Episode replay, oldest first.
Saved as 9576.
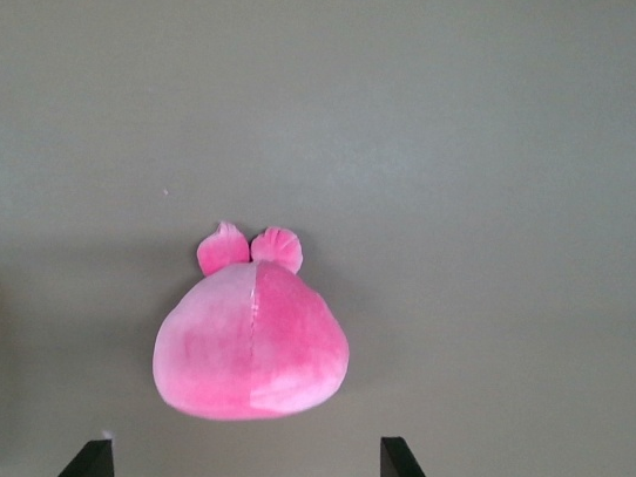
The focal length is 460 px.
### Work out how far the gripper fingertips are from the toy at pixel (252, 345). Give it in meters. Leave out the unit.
0.231

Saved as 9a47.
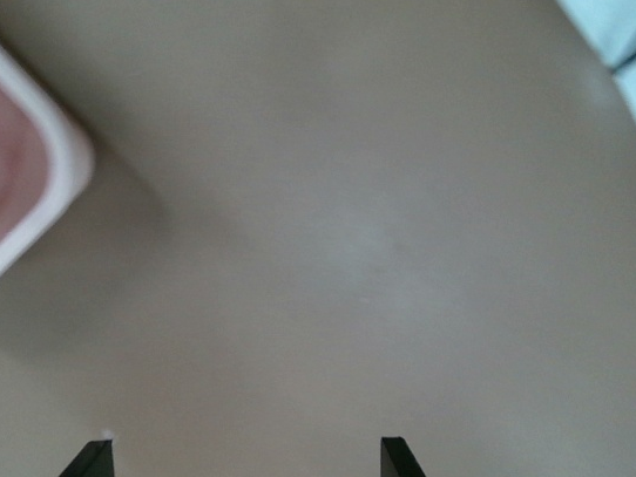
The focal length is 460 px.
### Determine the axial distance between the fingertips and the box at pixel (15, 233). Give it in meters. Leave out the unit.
0.183

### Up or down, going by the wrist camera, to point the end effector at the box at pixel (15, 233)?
up

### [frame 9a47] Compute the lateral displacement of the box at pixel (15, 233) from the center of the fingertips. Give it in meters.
left by 0.182

